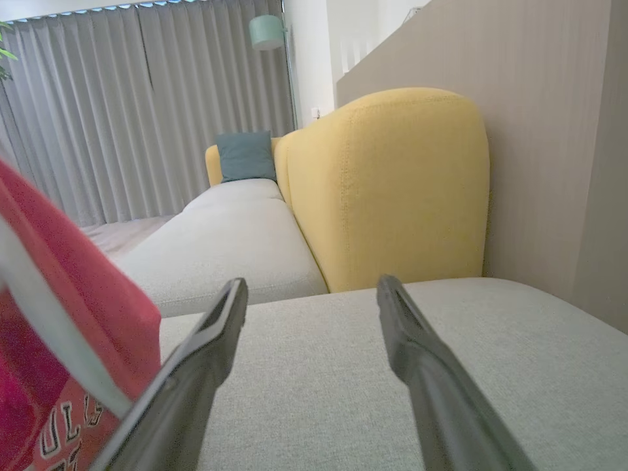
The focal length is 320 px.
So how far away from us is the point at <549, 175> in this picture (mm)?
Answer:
Approximately 513 millimeters.
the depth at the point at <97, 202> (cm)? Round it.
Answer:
Approximately 352 centimeters.
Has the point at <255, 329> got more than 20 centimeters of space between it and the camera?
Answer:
Yes.
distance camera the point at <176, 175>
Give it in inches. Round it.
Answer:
Approximately 143 inches.
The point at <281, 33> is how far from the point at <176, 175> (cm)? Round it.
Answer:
Approximately 180 centimeters.
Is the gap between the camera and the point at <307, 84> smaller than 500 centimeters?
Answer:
Yes.
